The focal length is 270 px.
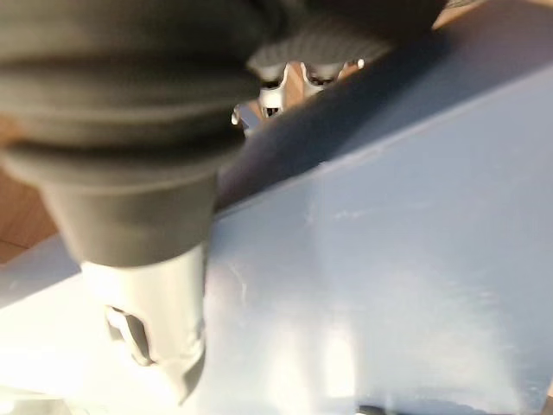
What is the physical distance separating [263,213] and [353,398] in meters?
0.12

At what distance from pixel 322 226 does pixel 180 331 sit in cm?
5.4

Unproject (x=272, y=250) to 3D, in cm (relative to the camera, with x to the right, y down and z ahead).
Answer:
(0.3, 0.9, 8.4)

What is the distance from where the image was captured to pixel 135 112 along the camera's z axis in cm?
5.0

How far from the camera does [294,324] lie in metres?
0.11

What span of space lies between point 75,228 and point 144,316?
1.20 inches

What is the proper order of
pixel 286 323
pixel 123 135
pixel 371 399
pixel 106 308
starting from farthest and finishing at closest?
pixel 371 399
pixel 286 323
pixel 106 308
pixel 123 135

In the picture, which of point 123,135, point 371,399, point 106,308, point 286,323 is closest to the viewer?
point 123,135

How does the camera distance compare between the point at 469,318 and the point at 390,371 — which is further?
the point at 390,371

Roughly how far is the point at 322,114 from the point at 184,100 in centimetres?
4.9

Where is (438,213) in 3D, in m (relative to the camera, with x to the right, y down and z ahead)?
(0.042, -0.002, 0.066)

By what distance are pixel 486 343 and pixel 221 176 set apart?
107mm

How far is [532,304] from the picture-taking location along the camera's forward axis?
7.8cm

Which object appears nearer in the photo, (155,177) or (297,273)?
(155,177)

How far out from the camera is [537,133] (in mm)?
52

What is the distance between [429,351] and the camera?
3.97 inches

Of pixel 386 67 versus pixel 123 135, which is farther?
pixel 386 67

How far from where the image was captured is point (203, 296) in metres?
0.09

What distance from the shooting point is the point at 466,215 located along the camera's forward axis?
2.54 inches

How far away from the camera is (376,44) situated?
3.33 inches

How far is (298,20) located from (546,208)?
71 mm

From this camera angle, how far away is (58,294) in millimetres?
135

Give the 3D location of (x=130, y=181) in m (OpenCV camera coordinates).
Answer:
(-0.027, -0.008, 0.056)
